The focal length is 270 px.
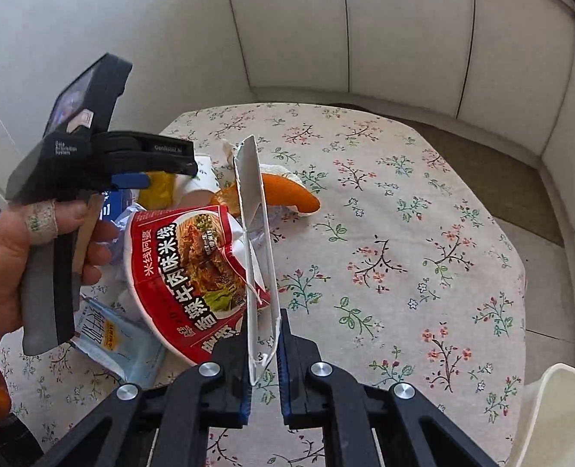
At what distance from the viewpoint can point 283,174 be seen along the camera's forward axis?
0.27m

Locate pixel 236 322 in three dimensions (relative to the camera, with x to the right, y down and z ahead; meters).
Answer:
(-0.038, 0.068, 0.193)

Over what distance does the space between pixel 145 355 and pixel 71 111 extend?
189mm

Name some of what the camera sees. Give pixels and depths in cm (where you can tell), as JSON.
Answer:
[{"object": "thin white cardboard strip", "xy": [250, 177]}, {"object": "red noodle bowl", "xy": [187, 275], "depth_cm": 17.1}]

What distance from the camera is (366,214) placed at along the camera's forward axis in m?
0.27

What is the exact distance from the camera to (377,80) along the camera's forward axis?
30.24 inches

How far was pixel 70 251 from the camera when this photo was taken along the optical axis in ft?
0.42

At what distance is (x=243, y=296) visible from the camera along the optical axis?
17.9 centimetres

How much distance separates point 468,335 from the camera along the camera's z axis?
184 mm

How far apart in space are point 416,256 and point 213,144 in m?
0.31

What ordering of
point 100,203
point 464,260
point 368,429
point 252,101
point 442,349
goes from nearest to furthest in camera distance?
1. point 368,429
2. point 100,203
3. point 442,349
4. point 464,260
5. point 252,101

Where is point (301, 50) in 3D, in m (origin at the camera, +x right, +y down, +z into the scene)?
(0.063, -0.641, 0.767)

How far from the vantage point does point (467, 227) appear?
0.26 m

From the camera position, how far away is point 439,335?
19.0 centimetres

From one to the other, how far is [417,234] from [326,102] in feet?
2.80

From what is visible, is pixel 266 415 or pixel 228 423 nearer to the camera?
pixel 228 423

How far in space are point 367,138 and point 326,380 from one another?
1.162 feet

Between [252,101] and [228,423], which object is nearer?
[228,423]
